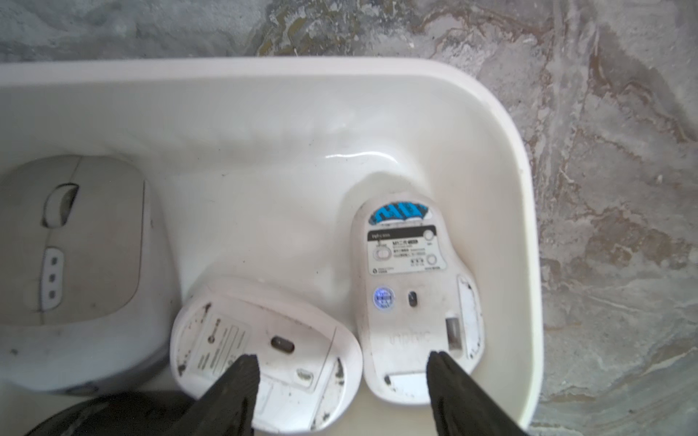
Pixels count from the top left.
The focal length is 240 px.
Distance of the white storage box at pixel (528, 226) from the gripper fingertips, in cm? 9.0 centimeters
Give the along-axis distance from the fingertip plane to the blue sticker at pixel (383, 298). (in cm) 3.5 centimeters
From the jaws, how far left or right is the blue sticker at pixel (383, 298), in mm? Right by 21 millimeters
